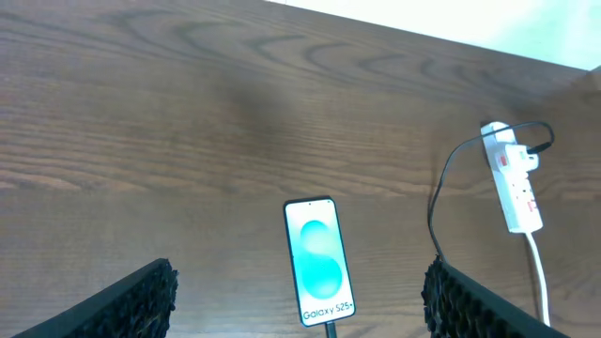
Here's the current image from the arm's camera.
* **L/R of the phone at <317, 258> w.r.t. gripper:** right
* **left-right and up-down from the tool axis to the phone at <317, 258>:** 2.0 cm right; 21.3 cm down
